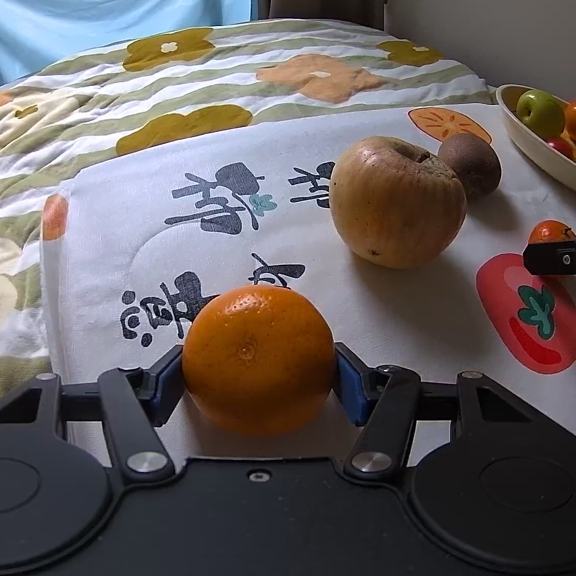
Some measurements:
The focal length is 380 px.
straight-line distance the flowered quilt seen at (x=10, y=157) to the large orange seen at (x=258, y=359)	80.1 cm.
the large orange seen at (x=258, y=359) breadth	5.3 cm.
